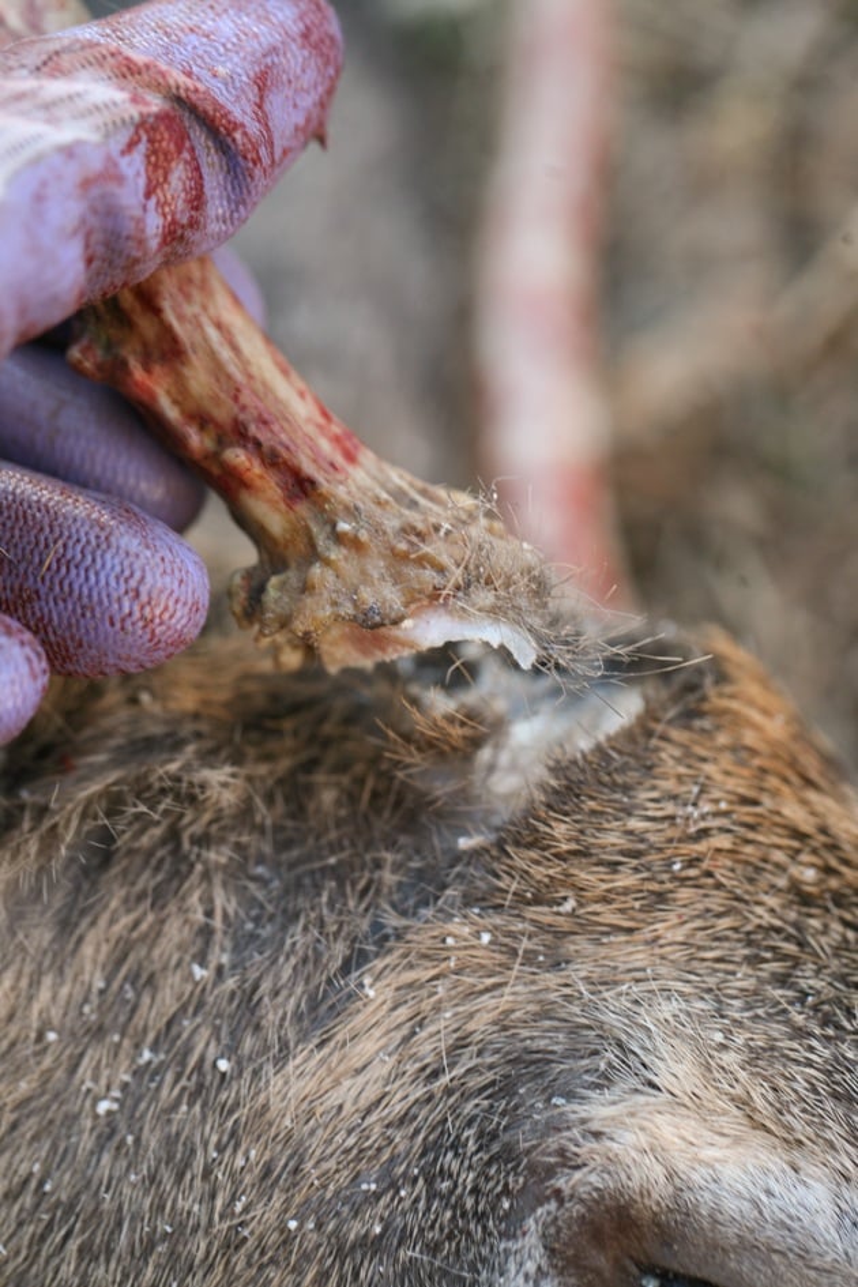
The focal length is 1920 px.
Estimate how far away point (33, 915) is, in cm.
24.1
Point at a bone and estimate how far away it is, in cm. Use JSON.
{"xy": [311, 489], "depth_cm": 21.6}
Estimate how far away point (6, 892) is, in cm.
24.0
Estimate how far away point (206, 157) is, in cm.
19.7
